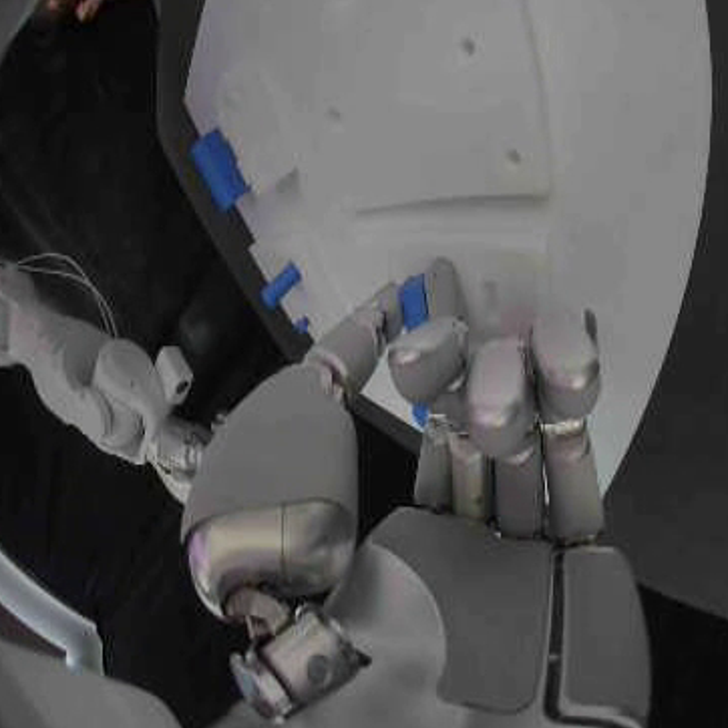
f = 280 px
Checking: how far is pixel (204, 318) from my camera right now? Measure in metres.
Answer: Approximately 1.096 meters.
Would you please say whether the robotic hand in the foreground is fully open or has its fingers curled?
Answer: The hand is partly closed, with its fingers curled.
From the camera's point of view, is the board at (525, 73) or pixel (272, 179) farther away?
Answer: Pixel (272, 179).
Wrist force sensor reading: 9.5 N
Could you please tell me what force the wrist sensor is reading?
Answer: The wrist force sensor is reading 9.5 N.
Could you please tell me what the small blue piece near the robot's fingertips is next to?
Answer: The robot's thumb and index finger
How much distance separates the camera from pixel (222, 308)? Measure in metres.
Answer: Approximately 1.143 meters.
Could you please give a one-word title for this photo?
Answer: Robotics
